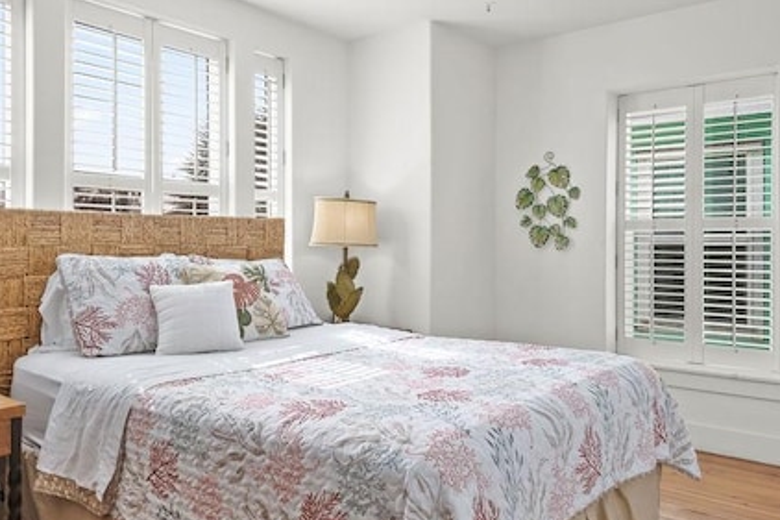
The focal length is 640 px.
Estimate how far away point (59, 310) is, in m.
2.79
